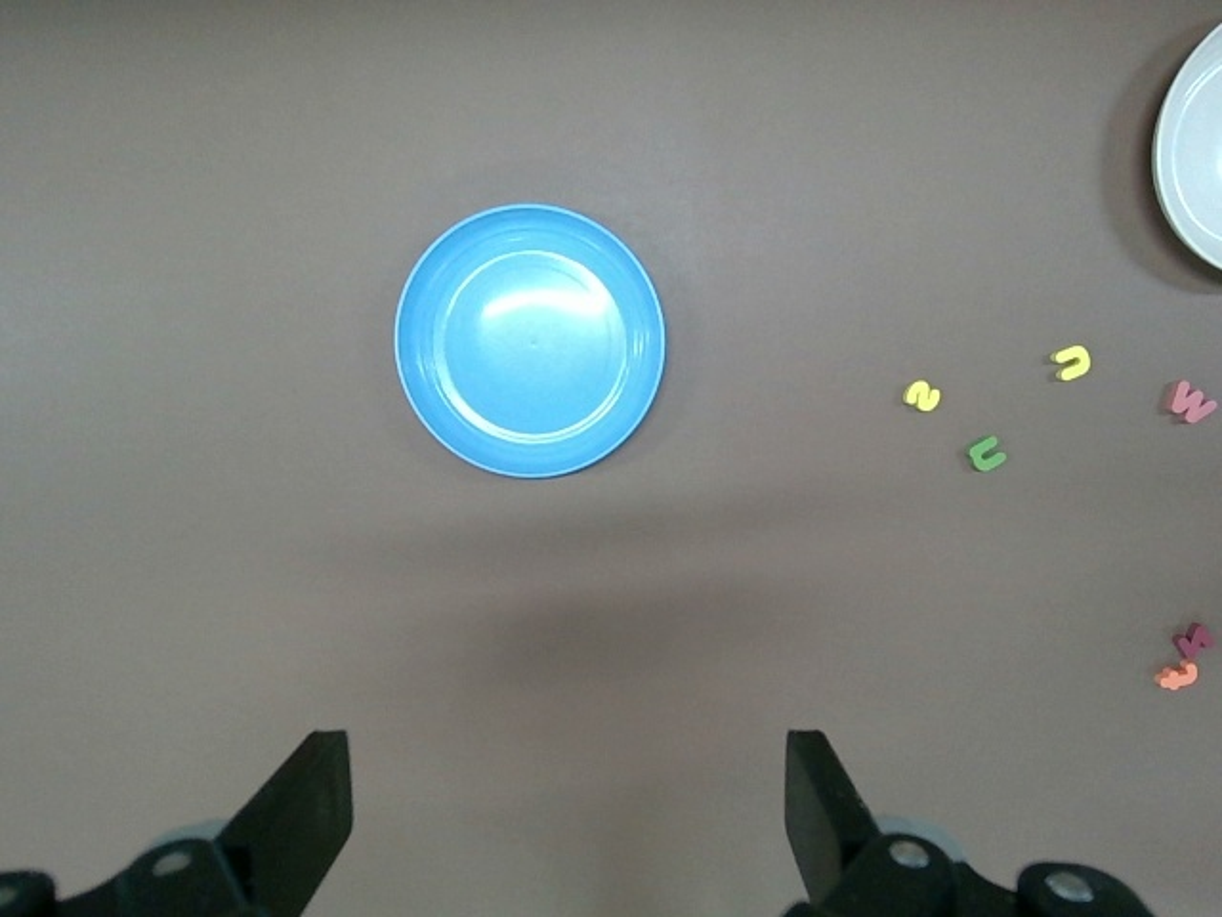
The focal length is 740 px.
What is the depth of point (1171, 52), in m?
0.54
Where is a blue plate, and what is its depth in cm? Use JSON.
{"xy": [527, 325], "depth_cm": 55.7}
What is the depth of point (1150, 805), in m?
0.62
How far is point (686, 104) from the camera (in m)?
0.54
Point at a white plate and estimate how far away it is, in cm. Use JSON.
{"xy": [1190, 119], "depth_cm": 53.6}
